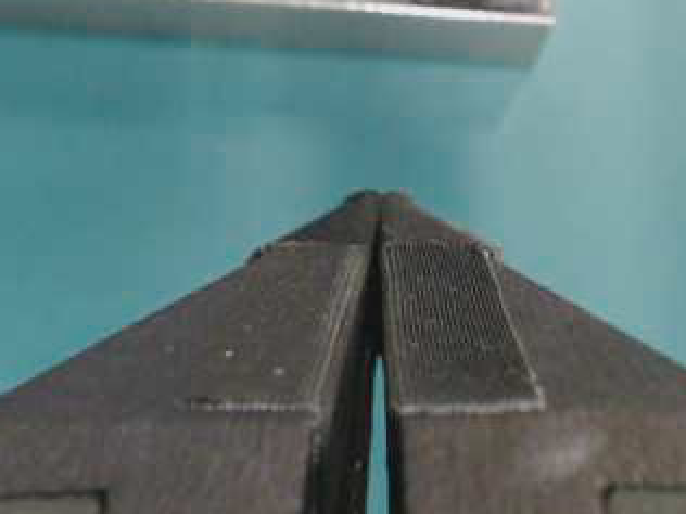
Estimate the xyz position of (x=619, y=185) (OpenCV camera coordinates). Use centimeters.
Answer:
(5.9, -1.5, 29.3)

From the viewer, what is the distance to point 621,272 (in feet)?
0.945

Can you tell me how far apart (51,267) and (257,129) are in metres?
0.051

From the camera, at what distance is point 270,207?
0.289m

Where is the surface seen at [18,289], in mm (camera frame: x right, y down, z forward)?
(-66, 6, 284)

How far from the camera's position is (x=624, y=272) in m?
0.288

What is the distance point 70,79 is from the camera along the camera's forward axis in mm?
295

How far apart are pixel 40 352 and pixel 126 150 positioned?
0.149 feet

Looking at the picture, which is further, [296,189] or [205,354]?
[296,189]

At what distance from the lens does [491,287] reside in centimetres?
11.6

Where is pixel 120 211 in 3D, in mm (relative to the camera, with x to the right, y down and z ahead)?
(-46, -9, 288)

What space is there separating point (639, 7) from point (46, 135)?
0.132 meters

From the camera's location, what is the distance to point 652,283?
28.8 cm

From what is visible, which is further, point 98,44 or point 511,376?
point 98,44

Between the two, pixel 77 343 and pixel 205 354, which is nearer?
pixel 205 354

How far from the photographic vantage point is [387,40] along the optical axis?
292 mm

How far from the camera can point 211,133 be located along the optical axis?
0.293 metres

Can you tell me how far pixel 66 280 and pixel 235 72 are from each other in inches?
2.23

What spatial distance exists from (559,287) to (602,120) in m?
0.039

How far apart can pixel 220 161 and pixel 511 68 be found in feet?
0.217

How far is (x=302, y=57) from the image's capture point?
298 millimetres
